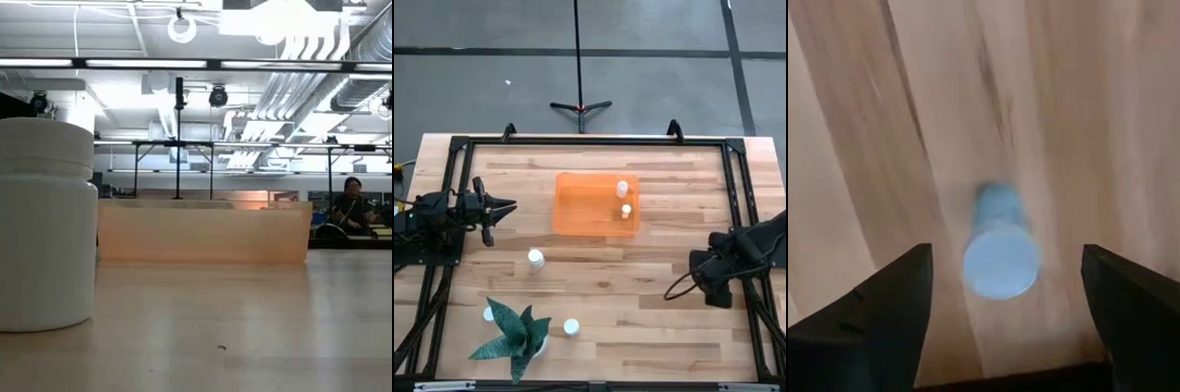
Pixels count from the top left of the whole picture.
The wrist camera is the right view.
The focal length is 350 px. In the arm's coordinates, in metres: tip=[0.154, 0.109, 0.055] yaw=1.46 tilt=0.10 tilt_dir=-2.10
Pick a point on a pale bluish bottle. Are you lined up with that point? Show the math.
Pale bluish bottle: at (999, 256)
Where the gripper would land: (1014, 241)
Offset right in the picture ≈ -0.004 m
Offset up in the picture ≈ -0.006 m
Picture right, in the arm's axes = (cos(yaw), sin(yaw)) = (cos(1.46), sin(1.46)) = (0.111, 0.994)
Picture up, in the arm's axes = (-sin(yaw), cos(yaw)) = (-0.994, 0.111)
Move = offset right × picture right + offset up × picture up = -0.004 × (0.111, 0.994) + (-0.006) × (-0.994, 0.111) = (0.006, -0.005) m
New position = tip + move = (0.154, 0.109) + (0.006, -0.005) = (0.160, 0.104) m
Length of the move = √(0.006² + (-0.005)²) = 0.008 m
Lined up (within 0.02 m)? 0.008 < 0.02, so yes
